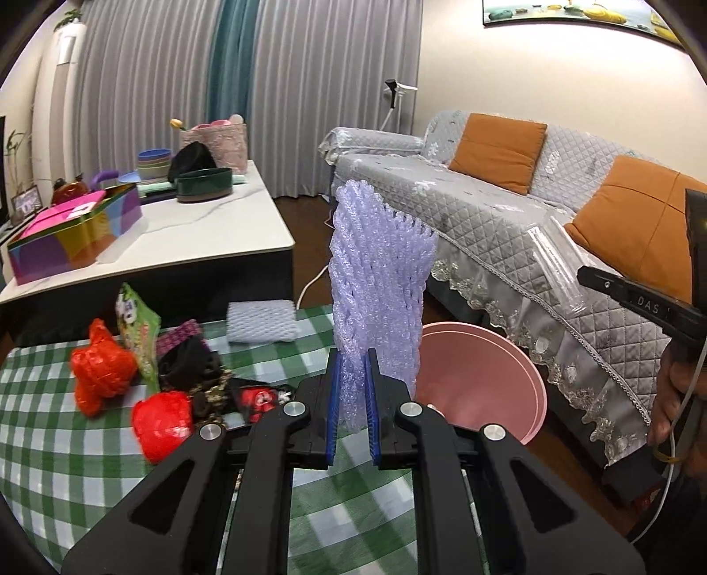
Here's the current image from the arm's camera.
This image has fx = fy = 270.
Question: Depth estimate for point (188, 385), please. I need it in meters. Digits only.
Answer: 0.217

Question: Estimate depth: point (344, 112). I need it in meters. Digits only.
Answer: 1.880

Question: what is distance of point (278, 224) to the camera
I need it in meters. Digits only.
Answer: 0.401

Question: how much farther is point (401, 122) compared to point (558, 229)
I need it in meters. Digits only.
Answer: 1.798

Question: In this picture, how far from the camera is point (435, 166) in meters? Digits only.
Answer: 1.427

